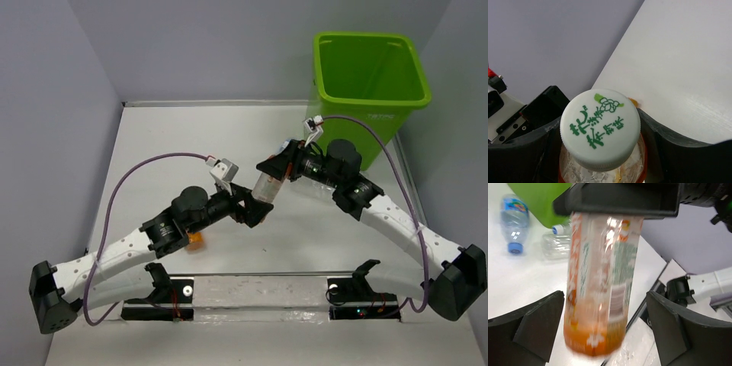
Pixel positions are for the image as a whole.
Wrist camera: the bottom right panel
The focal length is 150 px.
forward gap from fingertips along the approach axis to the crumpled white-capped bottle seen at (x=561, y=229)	30 centimetres
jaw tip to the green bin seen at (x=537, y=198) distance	40 centimetres
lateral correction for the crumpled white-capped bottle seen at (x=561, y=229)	left: 14 centimetres
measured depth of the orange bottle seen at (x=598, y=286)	11 centimetres
